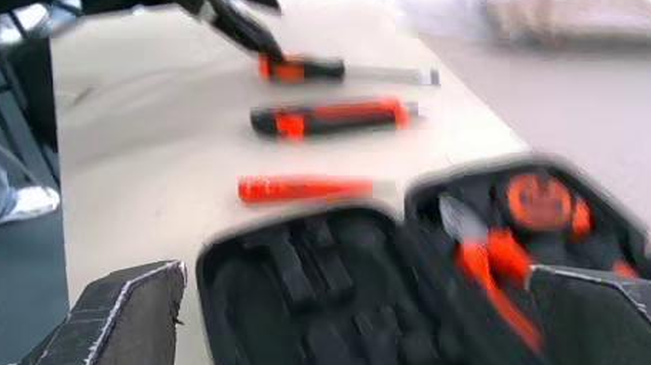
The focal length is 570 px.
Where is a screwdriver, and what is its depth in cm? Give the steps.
Position in the image: (296, 67)
Endpoints: (258, 68), (438, 74)
Span in pixels = sqrt((438 - 258)**2 + (74 - 68)**2) = 180 px
True span ~ 17.9 cm
Distance from the camera = focal length * true span / span in pixels = 570 * 17.9 / 180 = 56.7 cm
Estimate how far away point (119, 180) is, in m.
0.456
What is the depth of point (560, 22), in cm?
57.6
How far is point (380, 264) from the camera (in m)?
0.369
